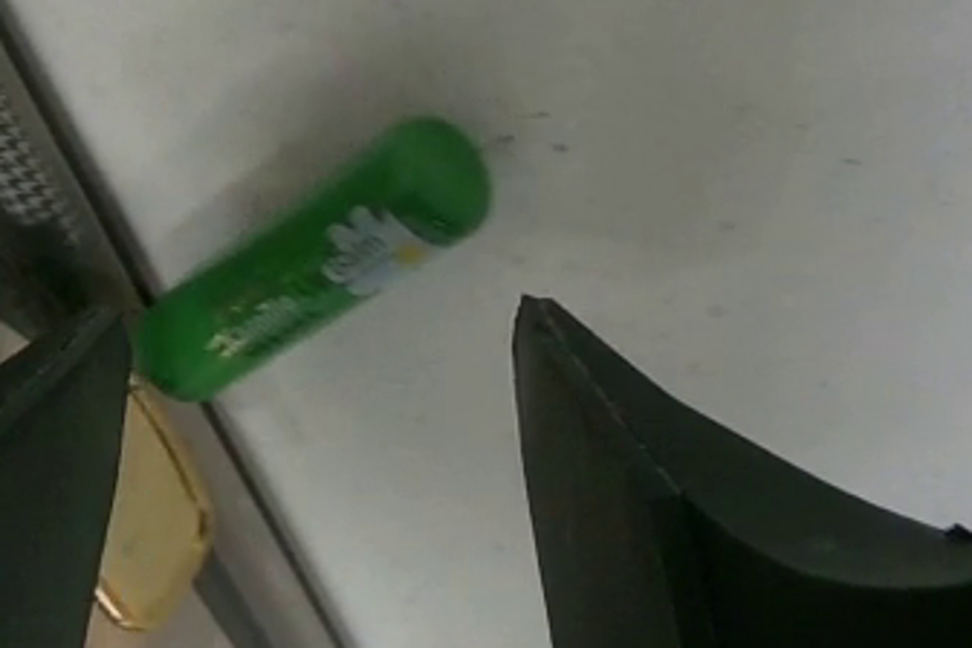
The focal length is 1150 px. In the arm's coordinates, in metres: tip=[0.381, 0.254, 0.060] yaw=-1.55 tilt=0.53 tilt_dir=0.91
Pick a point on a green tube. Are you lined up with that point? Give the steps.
Green tube: at (406, 198)
Where the gripper would land: (361, 270)
Gap right in the picture ≈ 0.006 m
Gap up in the picture ≈ 0.012 m
Picture right, in the arm's axes = (cos(yaw), sin(yaw)) = (cos(-1.55), sin(-1.55)) = (0.021, -1.000)
Picture up, in the arm's axes = (-sin(yaw), cos(yaw)) = (1.000, 0.021)
Move = gap right × picture right + gap up × picture up = 0.006 × (0.021, -1.000) + 0.012 × (1.000, 0.021) = (0.012, -0.006) m
Goal = tip + move = (0.381, 0.254) + (0.012, -0.006) = (0.393, 0.248) m
Distance to move = √(0.012² + (-0.006)²) = 0.013 m
Lined up (within 0.02 m)? 0.013 < 0.02, so yes
